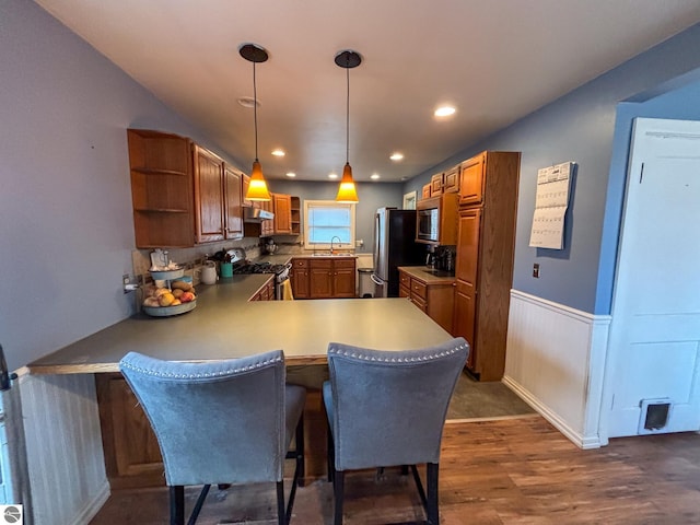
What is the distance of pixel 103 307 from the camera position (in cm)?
164

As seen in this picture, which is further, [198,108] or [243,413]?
[198,108]

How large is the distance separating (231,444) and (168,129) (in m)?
2.40

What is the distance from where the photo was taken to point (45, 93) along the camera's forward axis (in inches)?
50.1

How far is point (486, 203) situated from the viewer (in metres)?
2.64

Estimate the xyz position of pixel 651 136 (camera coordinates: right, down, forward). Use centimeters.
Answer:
(185, -78, 178)

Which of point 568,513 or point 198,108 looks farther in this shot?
point 198,108

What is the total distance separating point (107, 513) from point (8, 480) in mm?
616

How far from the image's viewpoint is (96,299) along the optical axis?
1.59m

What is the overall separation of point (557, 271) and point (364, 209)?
4438 millimetres

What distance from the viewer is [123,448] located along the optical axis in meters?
1.59

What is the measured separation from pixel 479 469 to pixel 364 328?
1172 millimetres

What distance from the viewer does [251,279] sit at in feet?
11.1

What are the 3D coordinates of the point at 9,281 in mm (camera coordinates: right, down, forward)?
(-1327, 75, 1130)

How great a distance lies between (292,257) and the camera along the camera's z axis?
19.0 ft

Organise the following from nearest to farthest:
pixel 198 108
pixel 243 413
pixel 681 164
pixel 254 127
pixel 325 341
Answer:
pixel 243 413 < pixel 325 341 < pixel 681 164 < pixel 198 108 < pixel 254 127

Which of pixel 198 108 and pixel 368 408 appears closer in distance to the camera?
pixel 368 408

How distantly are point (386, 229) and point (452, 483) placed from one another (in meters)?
3.34

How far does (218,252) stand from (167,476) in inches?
111

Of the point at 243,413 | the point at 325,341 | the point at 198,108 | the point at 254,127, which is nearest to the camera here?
the point at 243,413

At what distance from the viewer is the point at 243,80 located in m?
1.92

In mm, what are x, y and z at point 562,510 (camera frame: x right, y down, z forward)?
(1123, 1308, 1532)

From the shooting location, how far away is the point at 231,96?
217cm
